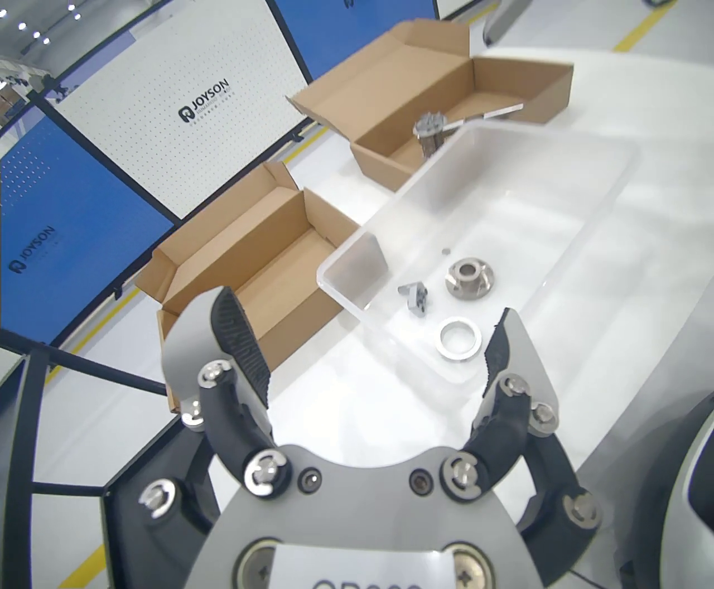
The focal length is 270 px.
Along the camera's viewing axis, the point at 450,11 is 2200 mm out.
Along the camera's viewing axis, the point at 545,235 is 314 mm out.
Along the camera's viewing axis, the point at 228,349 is 93 mm out.
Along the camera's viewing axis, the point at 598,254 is 276 mm out.
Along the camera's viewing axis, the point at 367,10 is 1790 mm out.
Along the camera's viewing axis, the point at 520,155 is 328 mm out.
